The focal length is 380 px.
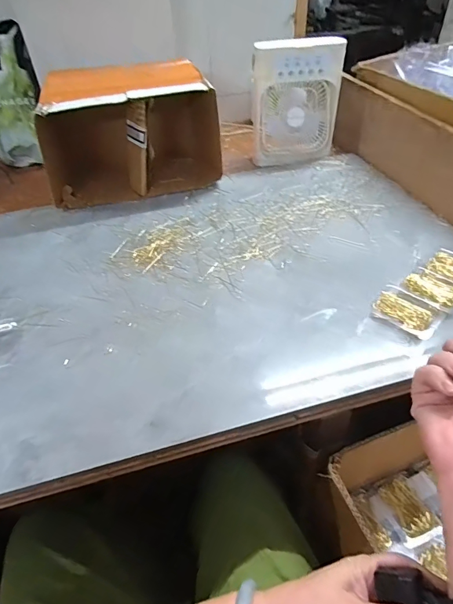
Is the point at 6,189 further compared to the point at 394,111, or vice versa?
the point at 6,189

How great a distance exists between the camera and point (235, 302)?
0.577m

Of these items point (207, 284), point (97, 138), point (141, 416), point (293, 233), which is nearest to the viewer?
point (141, 416)

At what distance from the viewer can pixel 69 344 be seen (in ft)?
1.728

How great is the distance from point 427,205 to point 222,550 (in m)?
0.697

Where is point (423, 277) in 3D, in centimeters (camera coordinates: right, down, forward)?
(29.0, -3.6, 57.2)

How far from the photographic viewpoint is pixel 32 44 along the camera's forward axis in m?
0.863

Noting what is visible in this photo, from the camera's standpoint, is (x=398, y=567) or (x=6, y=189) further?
(x=6, y=189)

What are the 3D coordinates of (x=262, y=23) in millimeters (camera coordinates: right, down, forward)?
(105, -808, 1092)

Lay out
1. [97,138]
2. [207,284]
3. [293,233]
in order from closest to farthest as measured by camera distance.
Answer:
[207,284], [293,233], [97,138]

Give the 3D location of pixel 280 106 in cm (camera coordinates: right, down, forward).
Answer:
(12.6, -45.6, 88.4)

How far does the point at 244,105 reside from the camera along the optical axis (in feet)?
4.005

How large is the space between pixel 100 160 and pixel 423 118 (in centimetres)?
65.1

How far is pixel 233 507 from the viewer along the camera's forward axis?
56.7 cm

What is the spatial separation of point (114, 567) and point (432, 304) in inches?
25.58

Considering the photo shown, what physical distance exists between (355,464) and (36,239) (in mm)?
682

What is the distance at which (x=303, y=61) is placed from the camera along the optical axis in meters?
0.804

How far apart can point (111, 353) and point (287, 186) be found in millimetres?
532

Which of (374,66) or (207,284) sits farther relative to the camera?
(374,66)

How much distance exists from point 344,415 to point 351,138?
0.738 metres

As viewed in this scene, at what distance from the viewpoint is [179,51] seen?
3.493ft

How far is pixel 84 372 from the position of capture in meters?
0.499

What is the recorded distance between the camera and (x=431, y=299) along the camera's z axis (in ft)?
1.788
